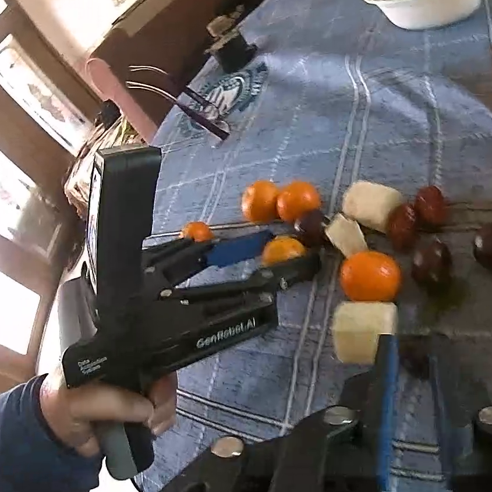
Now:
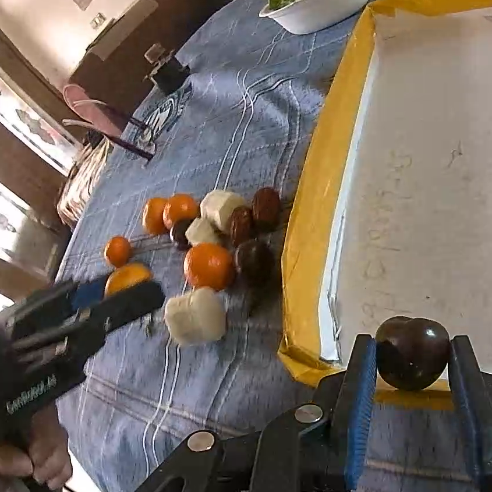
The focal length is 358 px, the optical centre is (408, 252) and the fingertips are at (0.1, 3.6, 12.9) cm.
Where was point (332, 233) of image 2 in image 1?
out of view
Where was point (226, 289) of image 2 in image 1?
[395, 298]
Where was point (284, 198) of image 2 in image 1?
[446, 197]
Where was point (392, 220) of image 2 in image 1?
out of view
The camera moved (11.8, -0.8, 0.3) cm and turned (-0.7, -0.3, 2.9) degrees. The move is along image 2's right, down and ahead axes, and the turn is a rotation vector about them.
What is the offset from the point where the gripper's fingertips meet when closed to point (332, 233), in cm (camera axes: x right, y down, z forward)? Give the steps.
In image 1: out of view, so can't triangulate
Depth ≈ 20.7 cm
Right of the camera = (x − centre x) × depth ÷ focal length = (332 − 408) × 20.7 ÷ 358 = -4.4 cm
Down from the camera = (y − centre y) × depth ÷ focal length = (233 − 252) × 20.7 ÷ 358 = -1.1 cm
From the fingertips = (right, down, depth) − fingertips = (-4.4, -1.1, 20.7) − (0.1, 3.6, 12.9) = (-4.5, -4.7, 7.8) cm
Between the fingers? no
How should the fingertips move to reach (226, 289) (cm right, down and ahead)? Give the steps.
In image 1: (395, 298)
Lens distortion: too large to triangulate
Depth ≈ 23.0 cm
Right of the camera ≈ -12.9 cm
Down from the camera ≈ 2.6 cm
From the fingertips = (right, down, depth) − fingertips = (-12.9, 2.6, 23.0) − (0.1, 3.6, 12.9) = (-13.0, -1.0, 10.1) cm
Between the fingers? no
